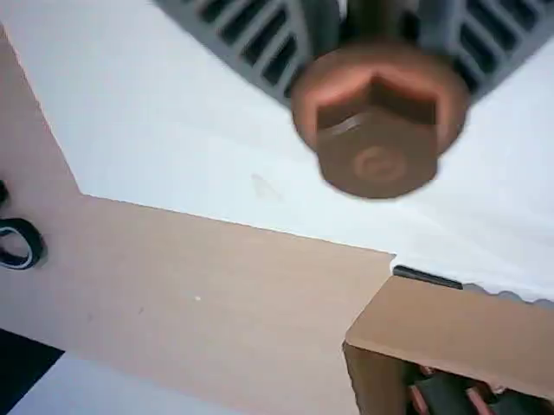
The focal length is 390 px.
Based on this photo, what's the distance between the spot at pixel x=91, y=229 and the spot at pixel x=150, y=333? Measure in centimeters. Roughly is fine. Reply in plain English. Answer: 7 centimeters or so.
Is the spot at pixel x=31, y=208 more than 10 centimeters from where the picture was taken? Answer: yes
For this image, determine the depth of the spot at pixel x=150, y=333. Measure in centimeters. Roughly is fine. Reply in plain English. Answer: 24 centimeters or so.
